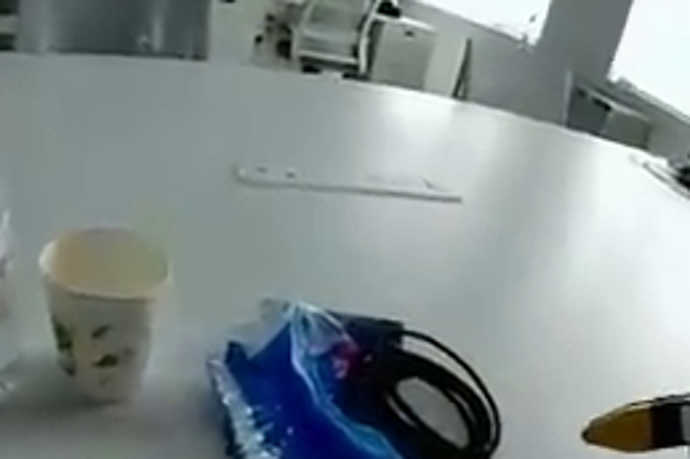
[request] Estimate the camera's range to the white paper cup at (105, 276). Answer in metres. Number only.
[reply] 0.305
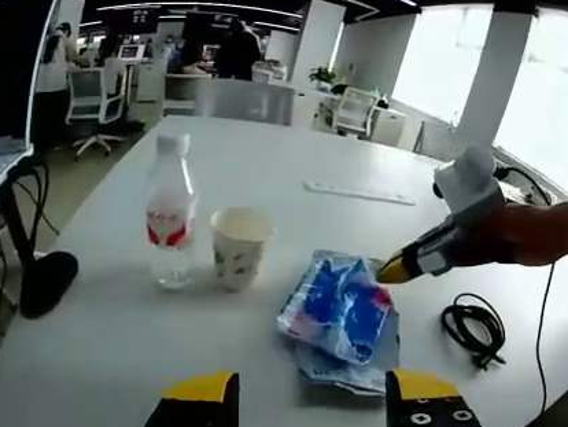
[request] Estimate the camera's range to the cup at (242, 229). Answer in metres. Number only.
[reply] 0.336
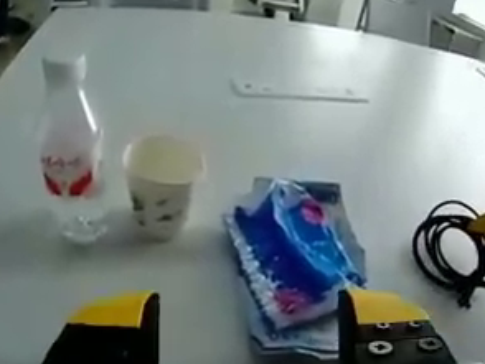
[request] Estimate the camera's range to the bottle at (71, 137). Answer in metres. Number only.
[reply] 0.234
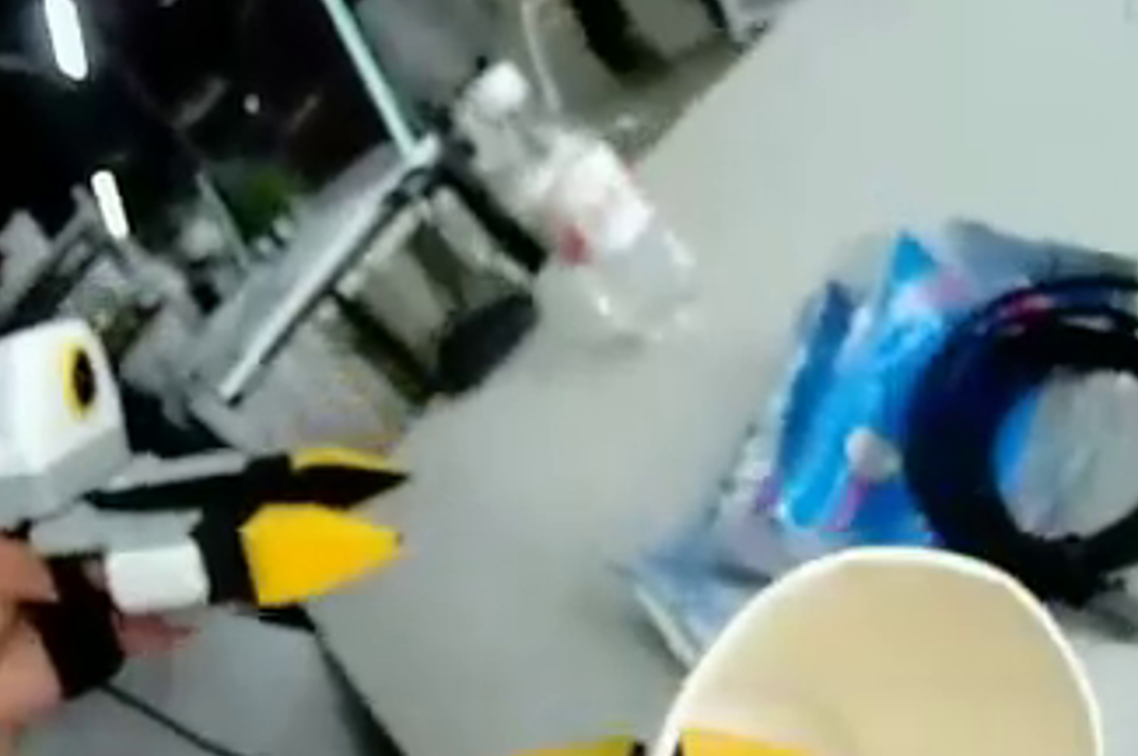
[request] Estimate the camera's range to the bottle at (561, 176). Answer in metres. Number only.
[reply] 0.367
